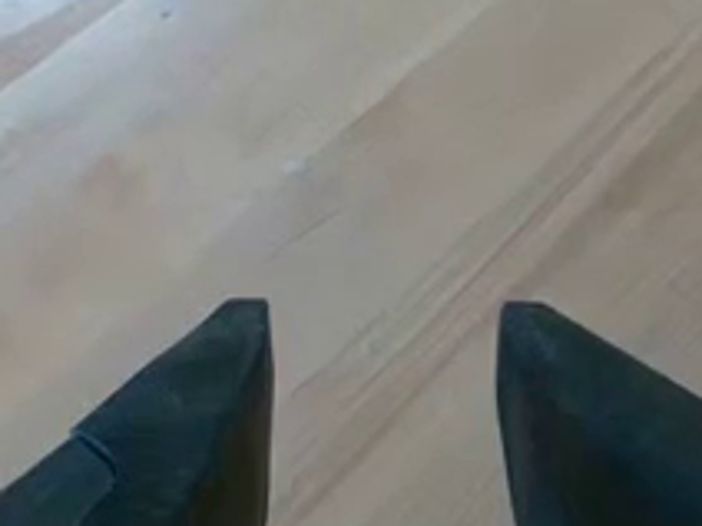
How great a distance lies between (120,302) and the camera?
0.28m

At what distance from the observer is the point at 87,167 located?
306 mm

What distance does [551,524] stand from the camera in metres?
0.09

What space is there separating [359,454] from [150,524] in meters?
0.20

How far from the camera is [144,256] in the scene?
28.9 cm

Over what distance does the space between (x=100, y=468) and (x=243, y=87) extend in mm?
254

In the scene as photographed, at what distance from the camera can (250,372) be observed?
0.287 feet

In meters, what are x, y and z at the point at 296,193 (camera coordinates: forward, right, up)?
(0.294, -0.015, 0.019)

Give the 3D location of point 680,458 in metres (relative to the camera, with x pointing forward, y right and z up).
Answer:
(0.075, 0.022, -0.013)

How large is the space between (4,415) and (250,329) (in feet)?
0.63

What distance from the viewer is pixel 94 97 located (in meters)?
0.32

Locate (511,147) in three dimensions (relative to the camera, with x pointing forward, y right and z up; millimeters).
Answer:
(294, 43, 32)

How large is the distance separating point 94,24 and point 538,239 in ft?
0.52

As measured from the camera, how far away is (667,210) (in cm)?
28.0

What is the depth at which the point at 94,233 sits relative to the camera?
0.967 feet

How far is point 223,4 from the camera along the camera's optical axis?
33.2 centimetres
